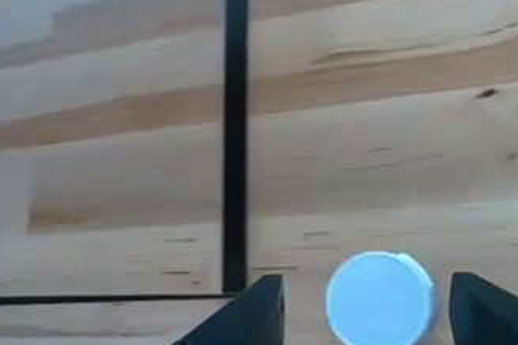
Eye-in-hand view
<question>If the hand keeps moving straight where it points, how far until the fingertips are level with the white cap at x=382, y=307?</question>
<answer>1.5 centimetres</answer>
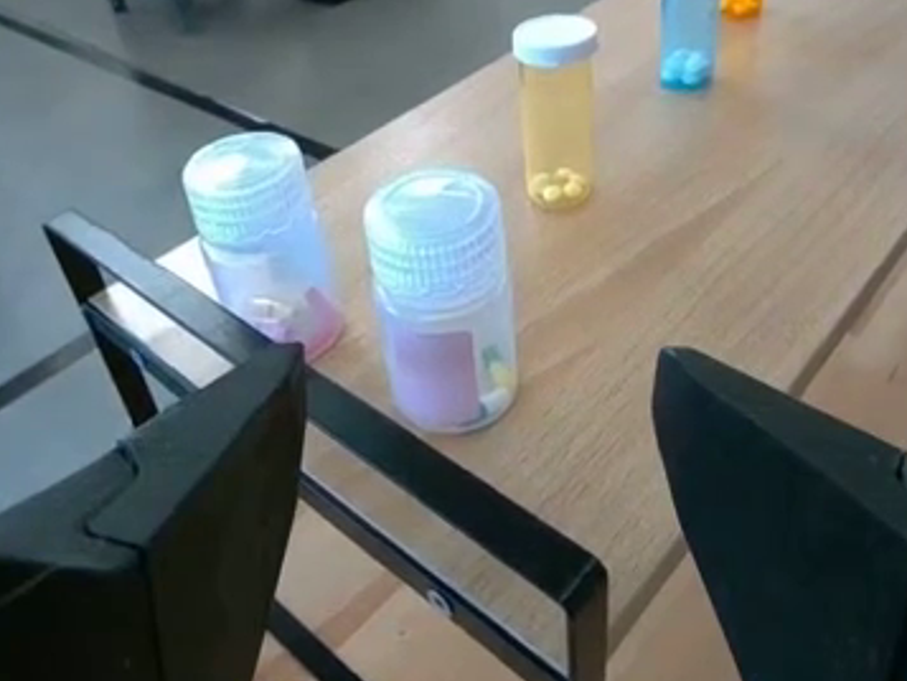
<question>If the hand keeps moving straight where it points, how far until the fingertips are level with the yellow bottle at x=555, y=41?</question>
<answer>17.0 centimetres</answer>
